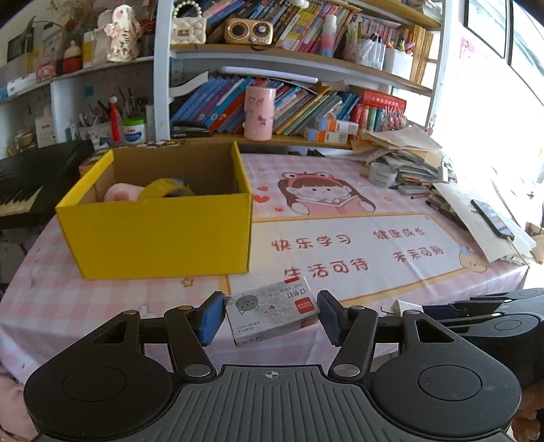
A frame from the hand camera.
Say the depth of pixel x=267, y=109.
Options: 26in | 13in | 52in
Answer: 26in
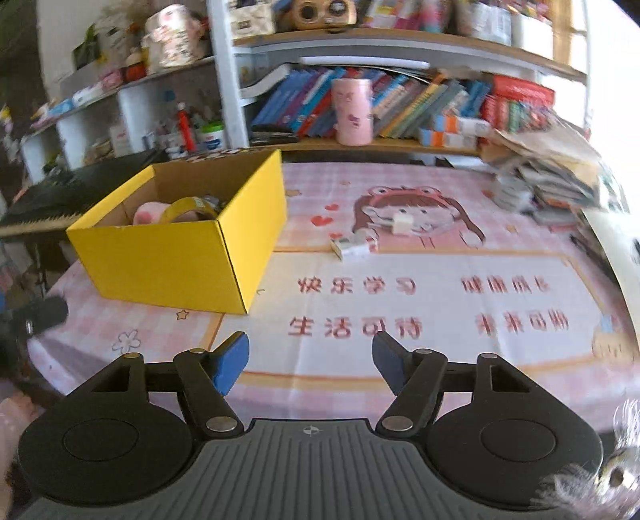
Say the depth of pixel x=101, y=107.
Options: 74in | 106in | 36in | 52in
Answer: 36in
